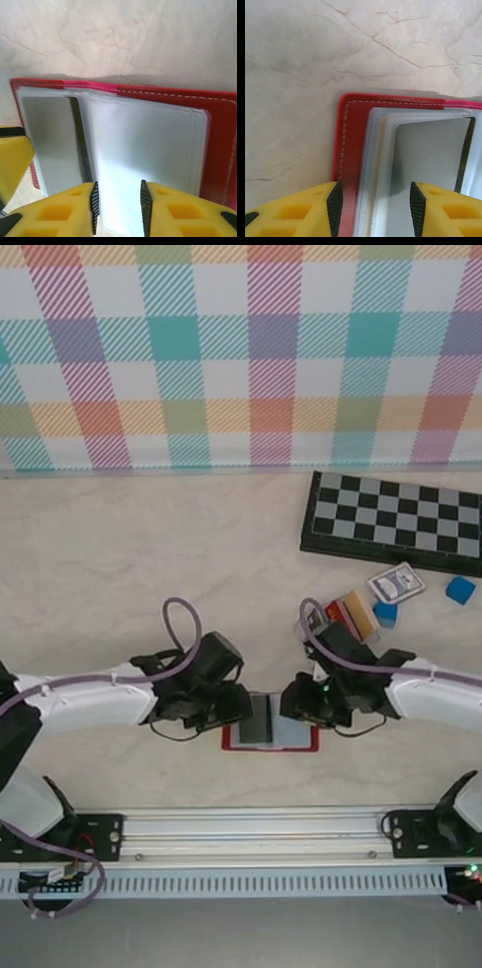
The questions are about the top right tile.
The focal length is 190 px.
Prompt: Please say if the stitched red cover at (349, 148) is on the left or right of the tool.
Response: left

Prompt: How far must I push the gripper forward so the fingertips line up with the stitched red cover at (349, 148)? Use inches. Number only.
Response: 0.3

